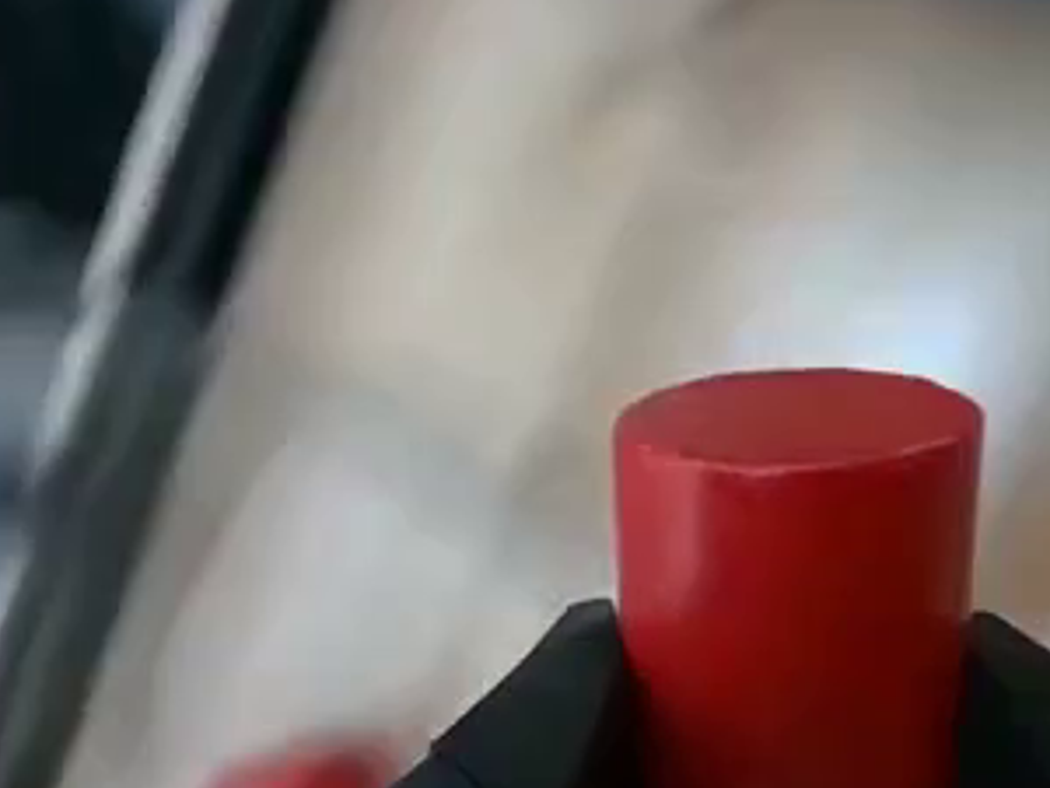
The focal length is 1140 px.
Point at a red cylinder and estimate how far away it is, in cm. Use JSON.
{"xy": [792, 471], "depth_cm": 8.3}
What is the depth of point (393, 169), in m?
0.29
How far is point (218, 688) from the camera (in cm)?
30.8
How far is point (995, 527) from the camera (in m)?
0.25
